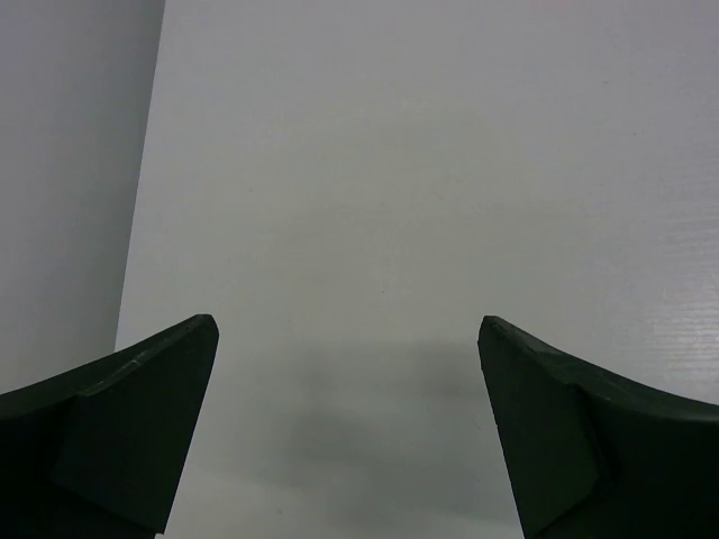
<question>Not the pixel distance, the real one: how far is point (223, 37) from point (591, 252)?</question>
<answer>The straight-line distance between point (223, 37) and point (591, 252) is 33.0 cm.</answer>
<question>quick q: point (312, 20) under 14 cm from the cam?</question>
<answer>no</answer>
<question>For this photo, is point (223, 37) or point (548, 89) closer to the camera?</question>
<answer>Between point (223, 37) and point (548, 89), the one that comes first in depth is point (548, 89).</answer>
<question>How far into the scene is point (591, 252), counting from the camera?</question>
<answer>Looking through the camera, point (591, 252) is about 19.8 cm away.</answer>
<question>Give me the depth of point (566, 44).</question>
<answer>Point (566, 44) appears at a camera distance of 22.3 cm.</answer>
<question>Is point (579, 67) in excess of 31 cm from the lens?</question>
<answer>no</answer>
<question>What's the camera depth reading for point (490, 245)?</question>
<answer>The distance between the camera and point (490, 245) comes out to 22.1 cm.</answer>
